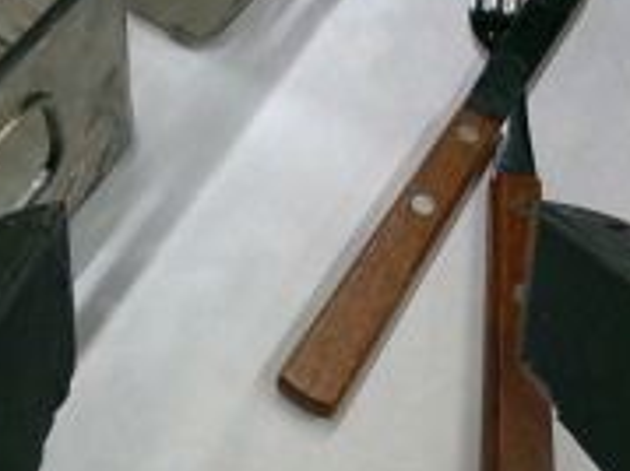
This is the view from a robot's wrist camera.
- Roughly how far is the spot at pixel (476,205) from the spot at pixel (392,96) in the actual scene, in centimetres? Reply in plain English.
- In the real scene, the spot at pixel (476,205) and the spot at pixel (392,96) are separated by 4.2 centimetres, point to point.
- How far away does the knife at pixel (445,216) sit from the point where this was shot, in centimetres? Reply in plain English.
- Measured from the camera, the knife at pixel (445,216) is 20.9 centimetres away.
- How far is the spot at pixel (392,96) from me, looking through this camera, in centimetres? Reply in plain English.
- From the lens, the spot at pixel (392,96) is about 23.5 centimetres away.
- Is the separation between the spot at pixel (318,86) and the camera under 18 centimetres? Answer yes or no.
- no
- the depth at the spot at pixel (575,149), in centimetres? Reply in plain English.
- The camera is separated from the spot at pixel (575,149) by 23.6 centimetres.
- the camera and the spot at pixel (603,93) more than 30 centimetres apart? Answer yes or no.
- no
